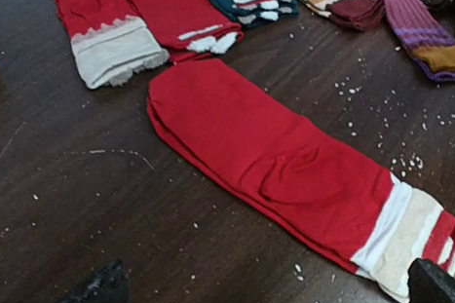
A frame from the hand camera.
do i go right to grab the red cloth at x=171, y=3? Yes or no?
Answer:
No
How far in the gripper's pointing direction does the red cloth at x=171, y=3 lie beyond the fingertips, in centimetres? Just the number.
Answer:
29.3
